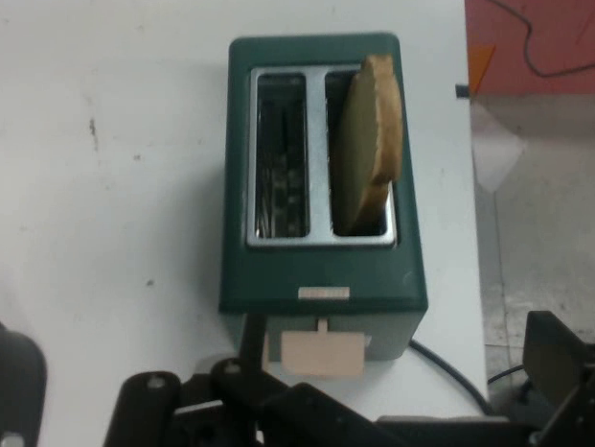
1. Is it the spot at (x=169, y=232) or the lever at pixel (x=321, y=352) that's farther from the camera?
a: the spot at (x=169, y=232) b: the lever at pixel (x=321, y=352)
a
2. Guess how far the bread at pixel (x=368, y=145) is from the lens.
a: 19.7 cm b: 6.0 cm c: 10.8 cm d: 35.8 cm
d
3. Is the toaster at pixel (x=323, y=278) further back in the scene than the spot at (x=135, y=339)?
a: Yes b: No
b
4. Depth to the spot at (x=562, y=87), please.
a: 130.2 cm b: 36.9 cm c: 244.6 cm d: 69.3 cm
a
